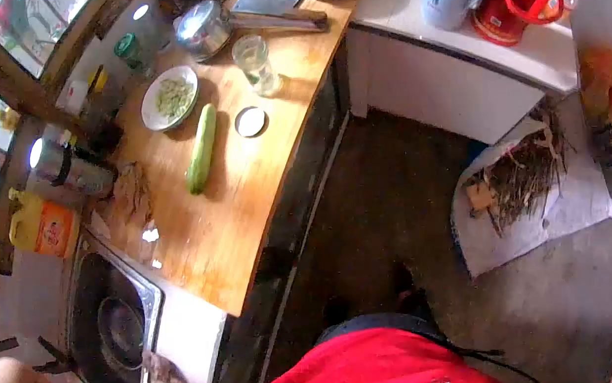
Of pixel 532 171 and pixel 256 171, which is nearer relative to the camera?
pixel 256 171

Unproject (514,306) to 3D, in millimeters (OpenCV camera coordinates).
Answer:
(907, 563, 1072)

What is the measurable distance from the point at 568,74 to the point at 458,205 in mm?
744

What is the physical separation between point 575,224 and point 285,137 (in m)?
1.472

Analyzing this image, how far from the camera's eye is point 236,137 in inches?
25.68

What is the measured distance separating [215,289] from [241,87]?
447 millimetres

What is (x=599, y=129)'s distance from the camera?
1.054m

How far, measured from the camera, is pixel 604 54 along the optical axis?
0.908m

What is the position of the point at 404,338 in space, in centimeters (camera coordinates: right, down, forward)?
(13.5, 22.4, 40.1)

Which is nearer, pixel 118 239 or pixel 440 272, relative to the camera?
pixel 118 239

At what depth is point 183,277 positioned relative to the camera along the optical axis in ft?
1.960

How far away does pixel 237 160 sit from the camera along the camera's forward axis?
2.102 ft

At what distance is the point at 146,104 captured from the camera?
694 millimetres

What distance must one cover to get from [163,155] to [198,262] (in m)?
0.262

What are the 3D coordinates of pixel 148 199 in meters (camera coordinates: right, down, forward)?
(-0.380, 0.027, 0.651)

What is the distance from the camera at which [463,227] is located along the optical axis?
1.188 m

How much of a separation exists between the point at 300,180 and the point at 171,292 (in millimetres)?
584

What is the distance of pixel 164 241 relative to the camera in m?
0.628

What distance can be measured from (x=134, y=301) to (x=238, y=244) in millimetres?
350

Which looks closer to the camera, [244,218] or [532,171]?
[244,218]

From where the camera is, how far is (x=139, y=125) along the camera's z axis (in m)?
0.679
